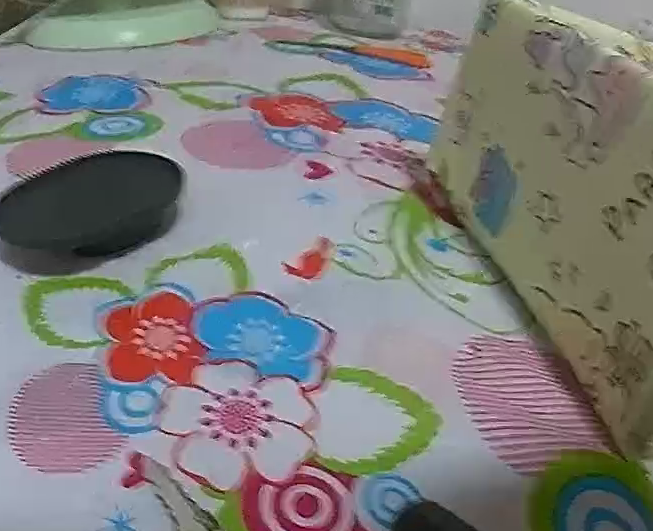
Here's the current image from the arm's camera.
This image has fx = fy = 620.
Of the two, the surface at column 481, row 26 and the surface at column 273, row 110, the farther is the surface at column 273, row 110.
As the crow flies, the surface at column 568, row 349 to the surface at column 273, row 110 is 23 cm.
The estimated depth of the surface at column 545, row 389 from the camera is 18 cm.
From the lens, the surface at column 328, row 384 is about 17 cm away.
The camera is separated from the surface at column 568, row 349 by 19 cm.
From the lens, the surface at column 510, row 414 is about 17 cm away.
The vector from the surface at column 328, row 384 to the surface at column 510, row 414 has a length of 5 cm.
